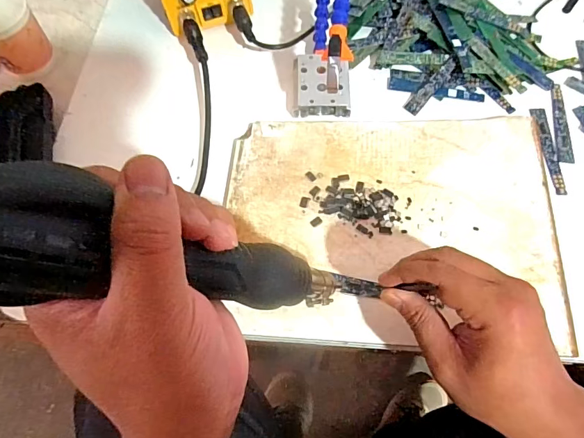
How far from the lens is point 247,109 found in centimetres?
43.5

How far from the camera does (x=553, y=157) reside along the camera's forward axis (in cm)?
39.8

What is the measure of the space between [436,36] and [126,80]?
0.338m

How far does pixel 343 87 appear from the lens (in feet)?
1.382

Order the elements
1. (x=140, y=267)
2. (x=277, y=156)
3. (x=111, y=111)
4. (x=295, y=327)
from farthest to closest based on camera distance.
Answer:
(x=111, y=111) > (x=277, y=156) > (x=295, y=327) > (x=140, y=267)

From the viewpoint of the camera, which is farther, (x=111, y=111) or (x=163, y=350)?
(x=111, y=111)

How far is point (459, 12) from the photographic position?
1.453ft

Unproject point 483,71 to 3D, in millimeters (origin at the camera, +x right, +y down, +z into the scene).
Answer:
(202, -155, 426)

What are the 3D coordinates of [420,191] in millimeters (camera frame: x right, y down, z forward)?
(120, -26, 381)

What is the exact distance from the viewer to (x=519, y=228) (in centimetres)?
36.1

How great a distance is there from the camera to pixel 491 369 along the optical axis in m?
0.235

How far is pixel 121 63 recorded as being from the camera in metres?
0.471

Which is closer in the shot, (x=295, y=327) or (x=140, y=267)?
(x=140, y=267)

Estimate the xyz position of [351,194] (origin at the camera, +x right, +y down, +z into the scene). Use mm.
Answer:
(55, -23, 381)

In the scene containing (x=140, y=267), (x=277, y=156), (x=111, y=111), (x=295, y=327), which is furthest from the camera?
(x=111, y=111)

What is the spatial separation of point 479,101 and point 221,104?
0.886 ft

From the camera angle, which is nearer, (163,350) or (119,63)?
(163,350)

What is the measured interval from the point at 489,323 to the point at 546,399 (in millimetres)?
60

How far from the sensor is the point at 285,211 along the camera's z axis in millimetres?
380

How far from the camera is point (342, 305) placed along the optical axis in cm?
34.1

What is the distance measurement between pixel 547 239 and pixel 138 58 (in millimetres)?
460

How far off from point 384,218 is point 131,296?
26.6 cm

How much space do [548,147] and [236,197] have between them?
31.3 cm
